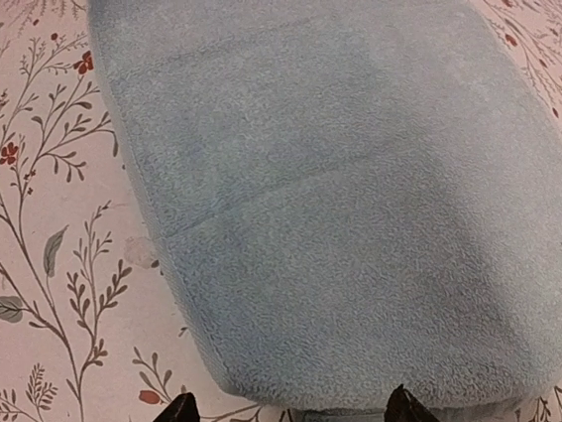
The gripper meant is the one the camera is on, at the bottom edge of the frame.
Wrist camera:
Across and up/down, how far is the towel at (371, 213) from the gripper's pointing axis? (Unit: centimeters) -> Go 4.2 centimeters to the right and 2.4 centimeters up.
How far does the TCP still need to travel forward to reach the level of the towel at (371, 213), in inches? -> Estimated 3.9 inches.
